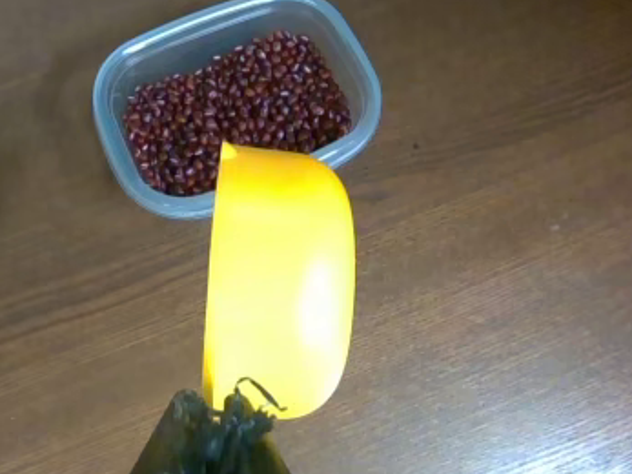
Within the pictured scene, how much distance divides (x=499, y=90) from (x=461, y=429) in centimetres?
23.7

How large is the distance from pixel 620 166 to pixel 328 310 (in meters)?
0.405

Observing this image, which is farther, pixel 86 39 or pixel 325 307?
pixel 86 39

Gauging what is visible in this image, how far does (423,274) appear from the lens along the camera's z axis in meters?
0.403

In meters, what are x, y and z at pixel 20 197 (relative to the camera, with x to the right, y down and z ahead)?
(-0.198, -0.026, 0.372)

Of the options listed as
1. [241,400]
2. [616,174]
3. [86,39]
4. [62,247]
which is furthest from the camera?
[616,174]

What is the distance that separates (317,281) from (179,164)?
0.867 ft

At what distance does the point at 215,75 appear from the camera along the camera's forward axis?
0.372m

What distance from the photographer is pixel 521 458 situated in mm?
383

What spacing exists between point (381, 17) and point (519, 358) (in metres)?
0.258

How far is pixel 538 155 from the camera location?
1.443 feet

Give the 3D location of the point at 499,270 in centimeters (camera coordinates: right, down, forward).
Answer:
(11.7, 2.1, 41.2)

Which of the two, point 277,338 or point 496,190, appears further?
point 496,190

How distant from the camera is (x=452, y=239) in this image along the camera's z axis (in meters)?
0.413

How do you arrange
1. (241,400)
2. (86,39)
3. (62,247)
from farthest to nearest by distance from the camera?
(86,39) → (62,247) → (241,400)

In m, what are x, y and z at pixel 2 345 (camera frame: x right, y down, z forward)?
(-0.195, 0.069, 0.346)

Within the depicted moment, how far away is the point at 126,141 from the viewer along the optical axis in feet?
1.126

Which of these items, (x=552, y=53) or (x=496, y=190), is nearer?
(x=496, y=190)

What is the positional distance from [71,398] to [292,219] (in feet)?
0.986

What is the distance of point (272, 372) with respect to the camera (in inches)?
4.06

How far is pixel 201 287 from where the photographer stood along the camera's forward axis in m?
0.376

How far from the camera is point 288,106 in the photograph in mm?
372

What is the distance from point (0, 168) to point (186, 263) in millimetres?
145
